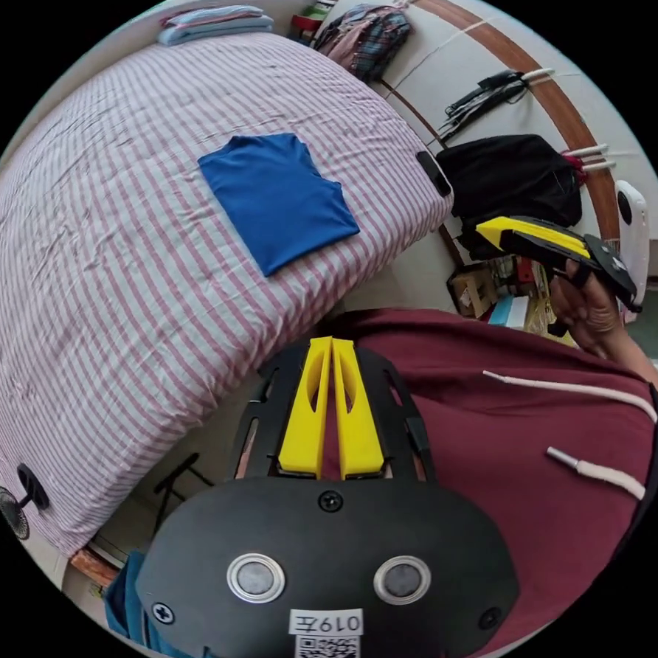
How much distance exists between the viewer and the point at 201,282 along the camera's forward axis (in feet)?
1.259

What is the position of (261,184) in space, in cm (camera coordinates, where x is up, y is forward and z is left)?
(34.8, 41.2, 15.8)

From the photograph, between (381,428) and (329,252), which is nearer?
(381,428)

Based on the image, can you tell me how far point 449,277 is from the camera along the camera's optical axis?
1.734 metres

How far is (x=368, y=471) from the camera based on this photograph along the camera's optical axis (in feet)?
0.193

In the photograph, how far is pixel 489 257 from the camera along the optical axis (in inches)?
46.79

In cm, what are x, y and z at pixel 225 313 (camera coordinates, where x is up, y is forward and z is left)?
(3.4, 39.8, 21.4)

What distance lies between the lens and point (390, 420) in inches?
2.90

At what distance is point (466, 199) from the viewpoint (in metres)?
1.084

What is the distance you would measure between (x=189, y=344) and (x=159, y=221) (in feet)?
0.962

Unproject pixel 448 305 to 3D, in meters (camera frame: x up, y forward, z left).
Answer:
(0.227, 1.744, -1.106)

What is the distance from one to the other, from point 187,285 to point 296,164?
0.402 meters

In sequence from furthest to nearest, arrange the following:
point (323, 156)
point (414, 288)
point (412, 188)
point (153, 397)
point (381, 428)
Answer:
point (414, 288) → point (412, 188) → point (323, 156) → point (153, 397) → point (381, 428)

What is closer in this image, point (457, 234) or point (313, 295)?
point (313, 295)

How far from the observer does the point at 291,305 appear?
451 mm

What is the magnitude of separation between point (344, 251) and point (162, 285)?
0.428 metres

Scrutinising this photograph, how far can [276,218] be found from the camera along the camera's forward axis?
42.7cm

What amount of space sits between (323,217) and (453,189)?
128.7 centimetres

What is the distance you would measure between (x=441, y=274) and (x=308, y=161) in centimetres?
163.2

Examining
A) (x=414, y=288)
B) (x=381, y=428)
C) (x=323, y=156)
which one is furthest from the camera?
(x=414, y=288)

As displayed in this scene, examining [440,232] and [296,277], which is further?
[440,232]

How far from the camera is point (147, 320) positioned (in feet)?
1.104

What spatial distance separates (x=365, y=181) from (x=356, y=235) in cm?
21.4
